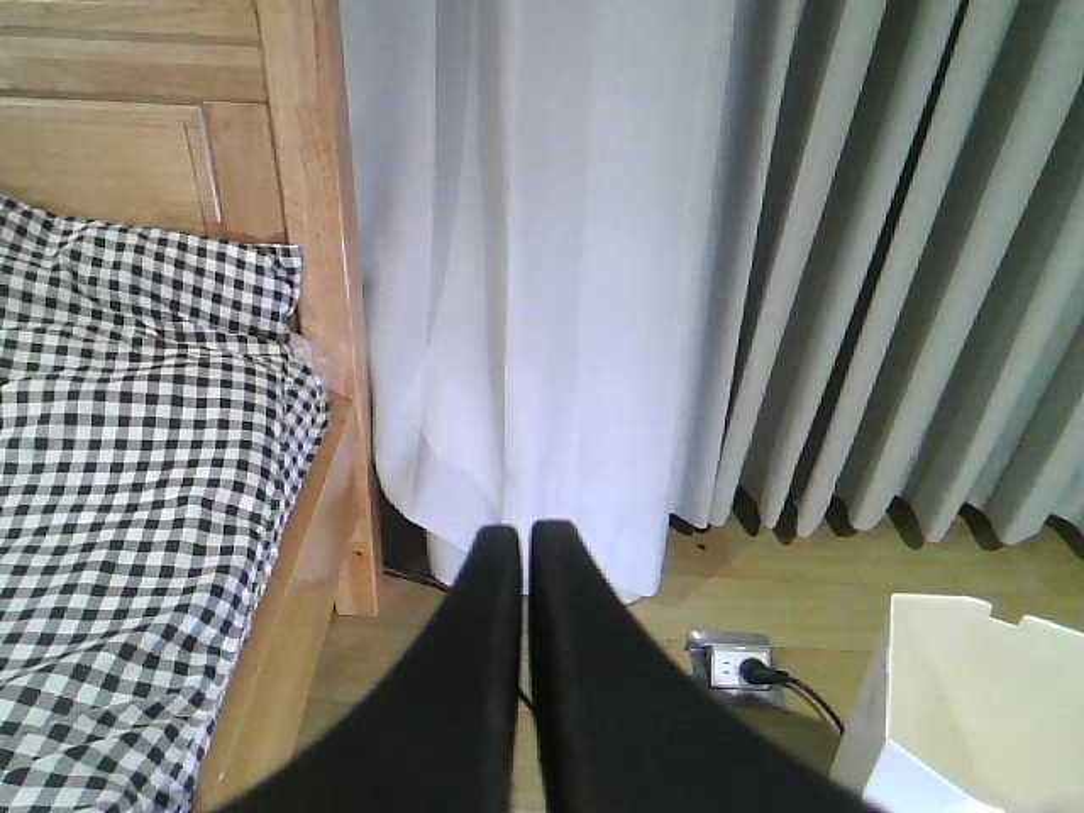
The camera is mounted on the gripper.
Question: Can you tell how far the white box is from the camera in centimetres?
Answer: About 77.8 centimetres.

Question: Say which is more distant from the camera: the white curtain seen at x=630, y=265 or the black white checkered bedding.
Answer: The white curtain.

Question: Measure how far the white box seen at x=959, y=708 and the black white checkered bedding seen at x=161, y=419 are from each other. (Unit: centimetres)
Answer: About 77.2 centimetres.

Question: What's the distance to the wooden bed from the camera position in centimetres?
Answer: About 85.0 centimetres.

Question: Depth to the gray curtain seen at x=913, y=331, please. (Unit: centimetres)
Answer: About 123.0 centimetres.

